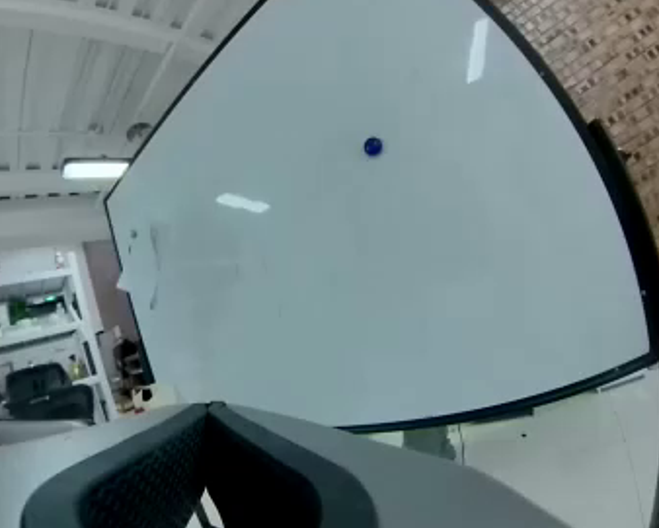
**Question:** Range to the magnet at (371,147) (mm)? Leave out the unit.
**Answer:** 508

**Question:** Next: point (63,76) or point (271,123), which is closer to the camera?
**Answer:** point (271,123)

**Question:** Of point (465,209) and point (20,225), is the latter farther from the camera?
**Answer:** Yes.

**Question:** Guess how far point (49,246) is from the lens. (in mm) Leave out the unit.
**Answer:** 2255

**Question:** Please compare point (34,191) and point (192,228) and say which is nearer to the camera.
**Answer:** point (192,228)

